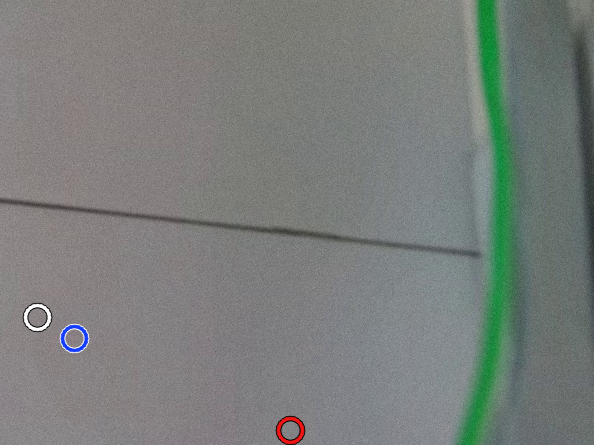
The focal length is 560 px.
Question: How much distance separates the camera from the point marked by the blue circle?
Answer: 38.5 centimetres

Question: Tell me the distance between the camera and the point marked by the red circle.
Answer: 36.7 centimetres

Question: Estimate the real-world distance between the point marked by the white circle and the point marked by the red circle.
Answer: 18.8 centimetres

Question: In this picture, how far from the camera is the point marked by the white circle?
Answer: 38.9 centimetres

